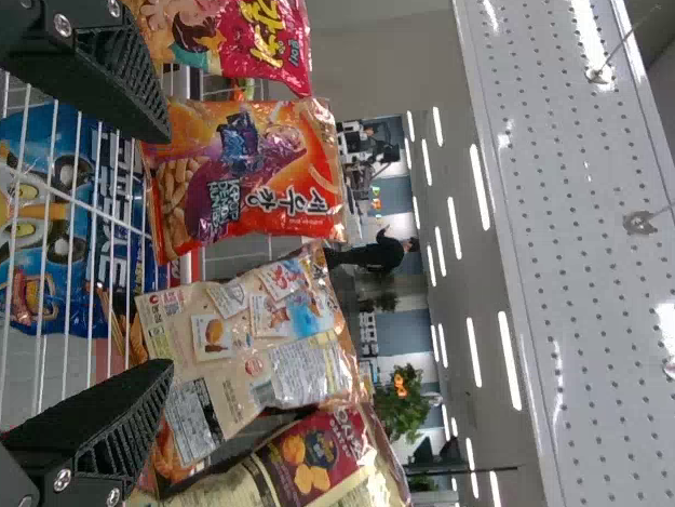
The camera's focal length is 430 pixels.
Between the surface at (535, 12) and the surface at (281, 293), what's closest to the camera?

The surface at (281, 293).

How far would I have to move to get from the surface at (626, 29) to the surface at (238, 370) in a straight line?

Approximately 559 millimetres.

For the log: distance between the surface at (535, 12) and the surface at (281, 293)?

Approximately 440 millimetres.

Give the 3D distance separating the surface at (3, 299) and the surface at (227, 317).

Approximately 211 millimetres.

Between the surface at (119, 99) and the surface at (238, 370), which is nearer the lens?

The surface at (119, 99).

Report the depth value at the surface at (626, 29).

Approximately 477 millimetres.

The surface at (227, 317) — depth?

Approximately 370 millimetres.

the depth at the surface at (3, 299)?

Approximately 390 millimetres.

